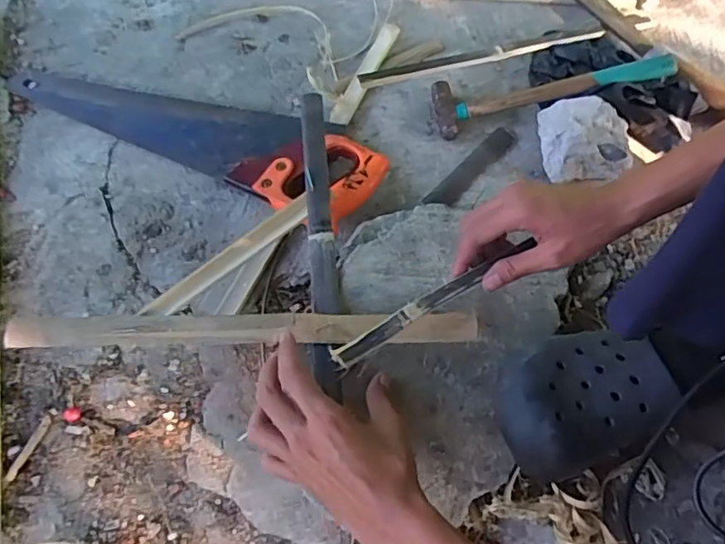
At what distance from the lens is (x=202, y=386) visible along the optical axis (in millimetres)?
591

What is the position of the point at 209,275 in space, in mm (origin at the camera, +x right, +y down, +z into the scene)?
(-146, 4, 546)

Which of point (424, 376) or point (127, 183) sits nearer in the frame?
point (424, 376)

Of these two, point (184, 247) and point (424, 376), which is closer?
point (424, 376)

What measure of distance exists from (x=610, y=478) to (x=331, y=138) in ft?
1.50

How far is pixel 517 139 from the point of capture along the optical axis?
0.68 meters

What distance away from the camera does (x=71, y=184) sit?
2.321 feet

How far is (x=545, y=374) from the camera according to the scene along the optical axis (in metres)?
0.47

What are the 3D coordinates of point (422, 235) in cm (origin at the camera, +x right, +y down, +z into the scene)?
(6.2, -3.8, 57.0)

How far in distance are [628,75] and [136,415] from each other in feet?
2.17

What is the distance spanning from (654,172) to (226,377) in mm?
454

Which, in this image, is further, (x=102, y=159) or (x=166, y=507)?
(x=102, y=159)

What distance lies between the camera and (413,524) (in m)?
0.37

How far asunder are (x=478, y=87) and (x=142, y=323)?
49.3cm

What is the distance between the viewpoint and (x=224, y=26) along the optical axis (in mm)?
802

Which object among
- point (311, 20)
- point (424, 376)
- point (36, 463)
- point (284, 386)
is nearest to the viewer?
point (284, 386)

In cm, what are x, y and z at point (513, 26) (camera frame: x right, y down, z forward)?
(20.7, -33.6, 75.0)

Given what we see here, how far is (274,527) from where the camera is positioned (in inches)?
20.72

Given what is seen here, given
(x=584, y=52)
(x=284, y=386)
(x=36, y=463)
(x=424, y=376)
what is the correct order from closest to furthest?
(x=284, y=386) < (x=424, y=376) < (x=36, y=463) < (x=584, y=52)

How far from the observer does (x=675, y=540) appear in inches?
19.62

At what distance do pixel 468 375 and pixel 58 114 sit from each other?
620 mm

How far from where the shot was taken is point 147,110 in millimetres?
723

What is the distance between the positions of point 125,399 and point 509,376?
392 millimetres
